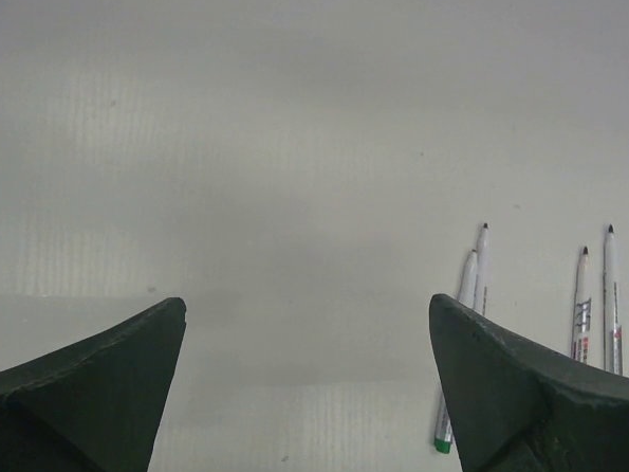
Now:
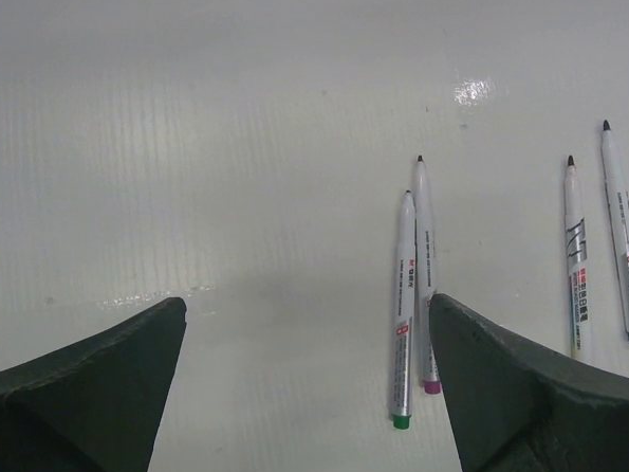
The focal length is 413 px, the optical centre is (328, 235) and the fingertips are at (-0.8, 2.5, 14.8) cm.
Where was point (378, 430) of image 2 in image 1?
[421, 452]
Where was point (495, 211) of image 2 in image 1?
[530, 279]
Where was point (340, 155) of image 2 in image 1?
[426, 209]
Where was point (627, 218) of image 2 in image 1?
[618, 303]
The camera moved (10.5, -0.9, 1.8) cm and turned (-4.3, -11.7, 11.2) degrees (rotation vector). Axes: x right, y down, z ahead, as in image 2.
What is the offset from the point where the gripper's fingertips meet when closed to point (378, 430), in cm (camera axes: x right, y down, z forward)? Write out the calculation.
Match in image 1: (421, 452)
Lens distortion: small
Corrected for the turn = (421, 452) rotated by (4.3, 11.7, -11.2) degrees = (550, 398)
Disparity in x = 550 - 378 = 172 px
Pixels from centre = 550 - 328 = 222 px
Depth = (focal length × move right - pixels from centre × move ahead) / disparity = (413 × 10.5 - 222 × 1.8) / 172 = (4336.5 - 399.6) / 172 = 3936.9 / 172 = 22.9 cm
Right of the camera = (x - centre x) × depth / focal length = (378 - 328) × 22.9 / 413 = 2.8 cm
Down from the camera = (y - centre y) × depth / focal length = (430 - 235) × 22.9 / 413 = 10.8 cm
From the fingertips = (right, down, depth) - fingertips = (2.8, 10.8, 22.9) - (-0.8, 2.5, 14.8) = (3.6, 8.3, 8.1) cm
Between the fingers? no
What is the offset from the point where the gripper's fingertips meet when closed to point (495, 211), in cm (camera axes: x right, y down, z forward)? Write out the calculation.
Match in image 1: (530, 279)
Lens distortion: small
Corrected for the turn = (530, 279) rotated by (4.3, 11.7, -11.2) degrees = (649, 197)
Disparity in x = 649 - 495 = 154 px
Pixels from centre = 649 - 328 = 321 px
Depth = (focal length × move right - pixels from centre × move ahead) / disparity = (413 × 10.5 - 321 × 1.8) / 154 = (4336.5 - 577.8) / 154 = 3758.7 / 154 = 24.4 cm
Right of the camera = (x - centre x) × depth / focal length = (495 - 328) × 24.4 / 413 = 9.9 cm
Down from the camera = (y - centre y) × depth / focal length = (211 - 235) × 24.4 / 413 = -1.4 cm
From the fingertips = (right, down, depth) - fingertips = (9.9, -1.4, 24.4) - (-0.8, 2.5, 14.8) = (10.7, -3.9, 9.6) cm
Between the fingers? no
